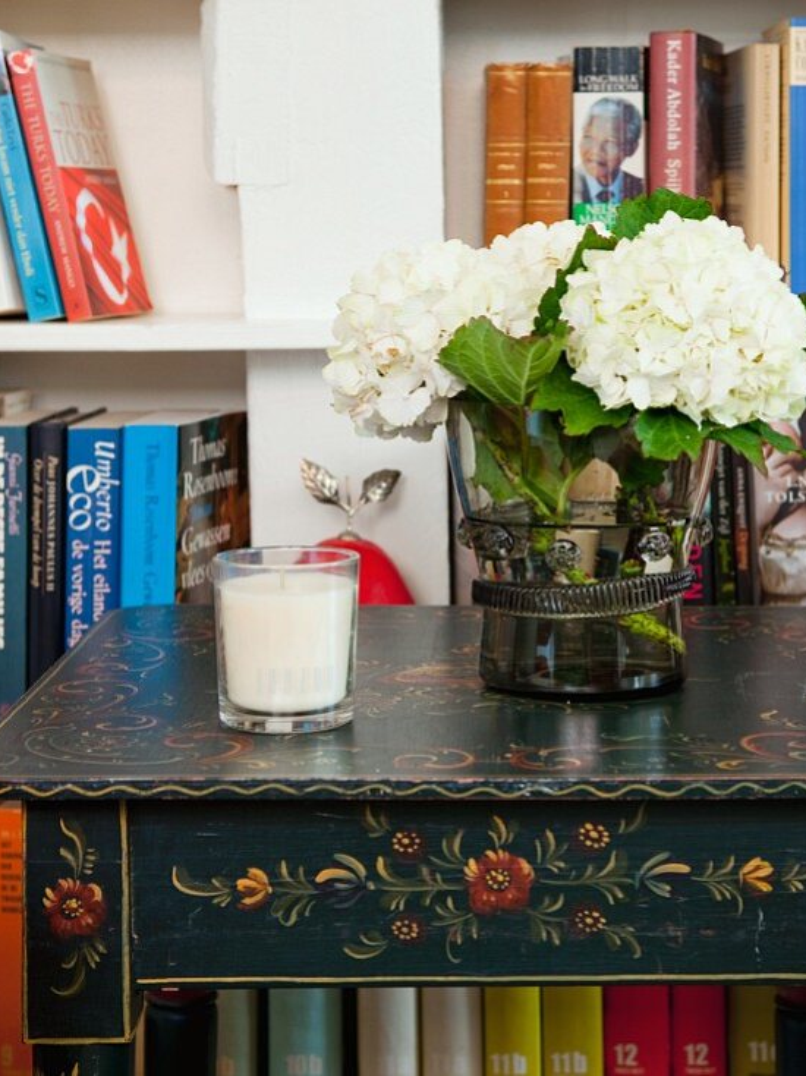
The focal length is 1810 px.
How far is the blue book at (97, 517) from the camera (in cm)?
148.4
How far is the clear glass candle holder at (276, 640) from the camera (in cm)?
99.3
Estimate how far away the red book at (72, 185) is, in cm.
150.9
